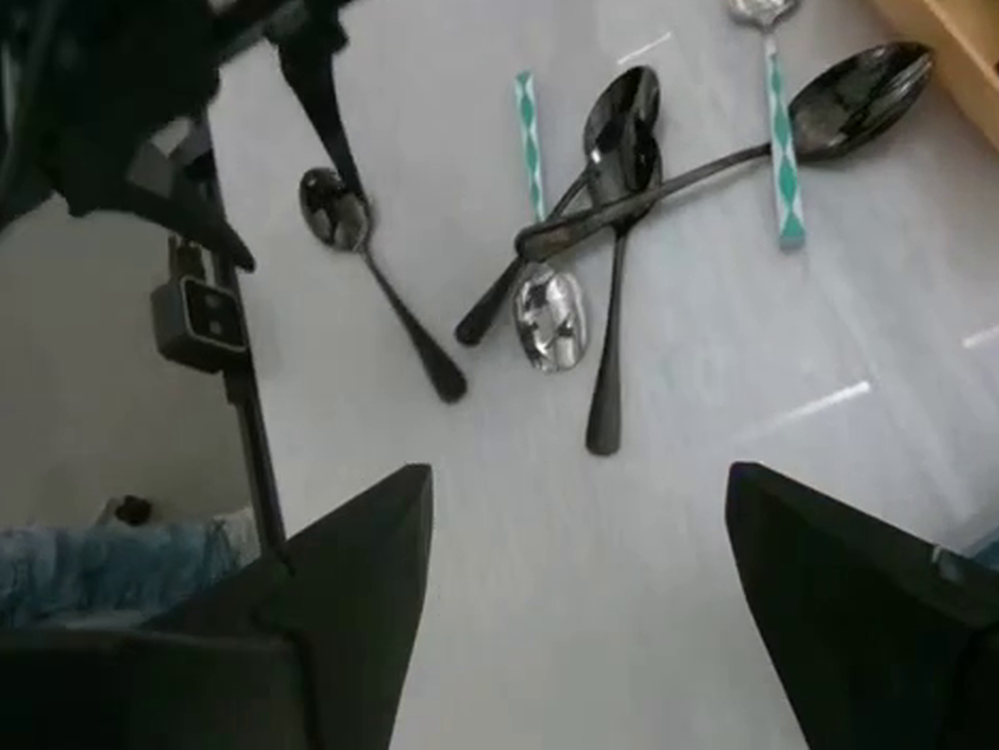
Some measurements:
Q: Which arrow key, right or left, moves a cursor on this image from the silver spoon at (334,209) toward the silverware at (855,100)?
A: right
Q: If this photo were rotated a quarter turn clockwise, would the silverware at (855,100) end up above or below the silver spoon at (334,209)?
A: below
